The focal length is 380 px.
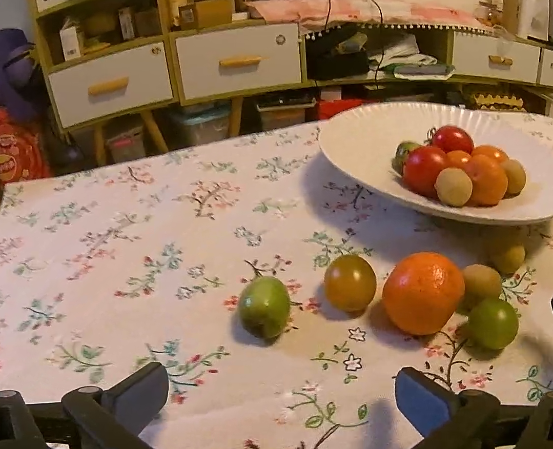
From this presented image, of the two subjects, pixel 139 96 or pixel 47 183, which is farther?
pixel 139 96

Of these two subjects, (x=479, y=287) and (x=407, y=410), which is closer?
(x=407, y=410)

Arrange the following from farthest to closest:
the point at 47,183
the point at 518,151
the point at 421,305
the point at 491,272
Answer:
the point at 47,183 > the point at 518,151 > the point at 491,272 > the point at 421,305

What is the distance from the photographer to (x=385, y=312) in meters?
0.197

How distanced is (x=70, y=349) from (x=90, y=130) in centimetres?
110.9

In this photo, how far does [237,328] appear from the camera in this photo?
195mm

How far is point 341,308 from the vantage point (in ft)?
0.638

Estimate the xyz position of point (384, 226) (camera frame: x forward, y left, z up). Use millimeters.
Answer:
(257, -74, 0)

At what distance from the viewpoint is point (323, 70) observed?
1124mm

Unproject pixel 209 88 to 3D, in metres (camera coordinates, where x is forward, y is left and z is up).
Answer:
(1.091, 0.198, 0.412)

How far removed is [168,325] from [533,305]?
21.4 cm

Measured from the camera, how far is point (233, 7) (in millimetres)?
1118

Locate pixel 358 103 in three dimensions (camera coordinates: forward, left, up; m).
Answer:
(1.219, -0.269, 0.410)

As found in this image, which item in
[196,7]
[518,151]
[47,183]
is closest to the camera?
[518,151]

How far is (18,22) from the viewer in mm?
976

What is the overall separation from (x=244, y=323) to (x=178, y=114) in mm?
1108

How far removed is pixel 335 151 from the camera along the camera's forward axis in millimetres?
280

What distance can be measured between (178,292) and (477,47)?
1.397m

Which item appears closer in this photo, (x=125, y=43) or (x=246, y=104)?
(x=125, y=43)

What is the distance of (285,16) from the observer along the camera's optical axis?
1024 millimetres

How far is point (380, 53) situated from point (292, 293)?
118.5 cm

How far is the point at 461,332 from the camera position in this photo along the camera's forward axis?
181 millimetres

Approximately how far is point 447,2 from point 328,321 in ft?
5.325
